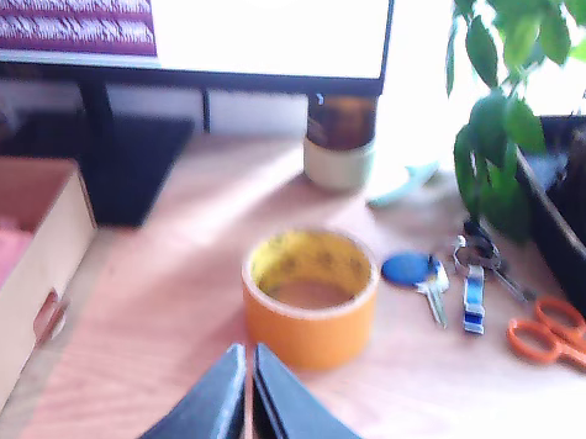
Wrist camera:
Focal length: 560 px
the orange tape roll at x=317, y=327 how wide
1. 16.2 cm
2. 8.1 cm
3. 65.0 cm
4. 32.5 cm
2.
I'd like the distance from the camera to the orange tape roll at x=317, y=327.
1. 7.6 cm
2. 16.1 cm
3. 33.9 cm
3.
